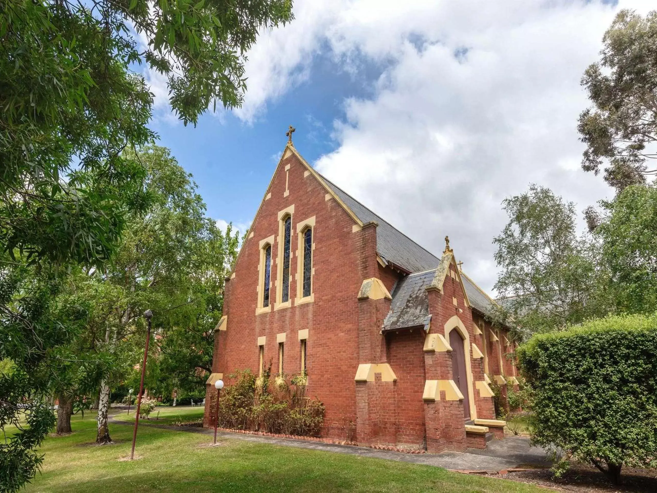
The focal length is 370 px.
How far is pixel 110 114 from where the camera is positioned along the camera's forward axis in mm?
6656

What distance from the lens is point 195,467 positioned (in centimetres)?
1044

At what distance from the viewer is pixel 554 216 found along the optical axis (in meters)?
18.4

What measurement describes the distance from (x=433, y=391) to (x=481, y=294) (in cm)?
1936

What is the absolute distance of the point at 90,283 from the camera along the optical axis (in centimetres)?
1524

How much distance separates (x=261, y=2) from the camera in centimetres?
727

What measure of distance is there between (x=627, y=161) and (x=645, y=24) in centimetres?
752

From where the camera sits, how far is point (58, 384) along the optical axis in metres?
6.03

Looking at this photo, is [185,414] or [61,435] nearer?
[61,435]

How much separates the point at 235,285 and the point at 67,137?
52.5 ft

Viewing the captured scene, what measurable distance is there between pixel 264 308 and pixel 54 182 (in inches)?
625

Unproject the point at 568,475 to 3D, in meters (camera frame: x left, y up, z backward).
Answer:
(-5.99, -5.71, -9.11)

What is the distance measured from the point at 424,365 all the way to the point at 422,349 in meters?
0.56

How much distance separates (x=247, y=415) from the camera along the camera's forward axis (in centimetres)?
1769

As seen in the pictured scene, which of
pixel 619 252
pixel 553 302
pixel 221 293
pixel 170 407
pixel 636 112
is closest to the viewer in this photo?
pixel 619 252

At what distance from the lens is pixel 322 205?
18012 mm

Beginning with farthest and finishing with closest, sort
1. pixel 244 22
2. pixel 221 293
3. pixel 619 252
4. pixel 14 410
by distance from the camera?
pixel 221 293, pixel 619 252, pixel 244 22, pixel 14 410

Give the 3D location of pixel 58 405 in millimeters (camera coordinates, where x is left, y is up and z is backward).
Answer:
(14835, -8771, -21293)

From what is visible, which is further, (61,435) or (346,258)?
(61,435)

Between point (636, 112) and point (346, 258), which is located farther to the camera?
point (636, 112)

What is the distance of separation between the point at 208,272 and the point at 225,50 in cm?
2426

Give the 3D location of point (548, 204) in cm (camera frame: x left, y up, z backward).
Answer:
(-1111, 211, -1846)

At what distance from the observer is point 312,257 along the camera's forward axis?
57.9 ft
